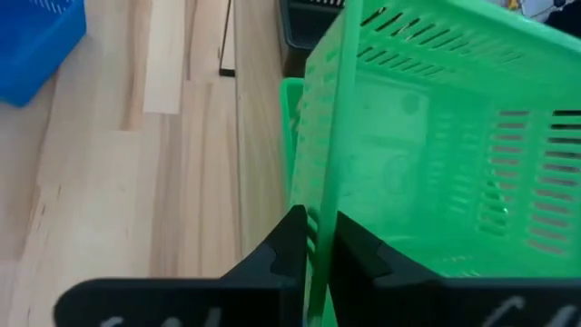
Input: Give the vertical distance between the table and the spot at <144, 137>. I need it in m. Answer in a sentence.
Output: Its height is 0.000 metres.
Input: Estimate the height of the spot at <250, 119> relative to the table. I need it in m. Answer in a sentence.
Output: Its height is 0.147 metres.
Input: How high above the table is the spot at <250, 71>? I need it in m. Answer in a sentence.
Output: It's 0.148 metres up.
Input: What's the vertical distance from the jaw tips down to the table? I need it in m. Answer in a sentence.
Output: I'd estimate 0.249 metres.
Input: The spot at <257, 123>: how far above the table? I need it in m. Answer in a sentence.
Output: Its height is 0.148 metres.
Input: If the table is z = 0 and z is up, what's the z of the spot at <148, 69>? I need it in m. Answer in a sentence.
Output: It's 0.000 metres up.
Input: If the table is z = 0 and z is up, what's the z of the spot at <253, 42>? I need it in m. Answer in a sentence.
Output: Its height is 0.148 metres.
